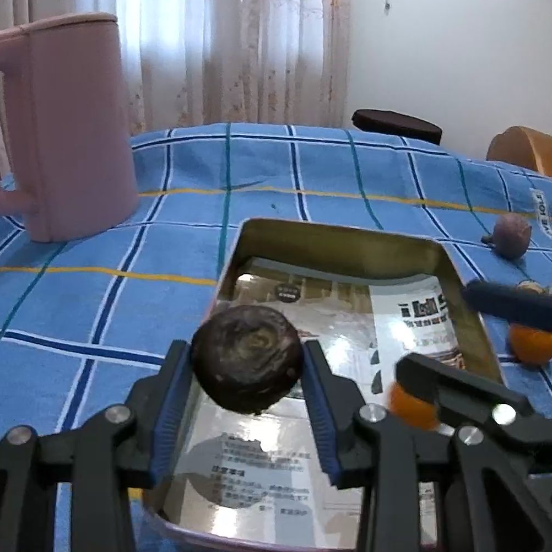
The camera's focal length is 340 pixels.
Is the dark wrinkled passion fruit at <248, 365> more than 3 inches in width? no
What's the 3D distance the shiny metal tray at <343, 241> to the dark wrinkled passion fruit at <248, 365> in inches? 6.0 inches or so.
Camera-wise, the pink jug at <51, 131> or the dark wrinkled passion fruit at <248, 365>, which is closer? The dark wrinkled passion fruit is closer.
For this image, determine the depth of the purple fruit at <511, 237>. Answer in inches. Roughly 10.5 inches.
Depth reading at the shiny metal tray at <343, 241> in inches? I'd say 9.2 inches.
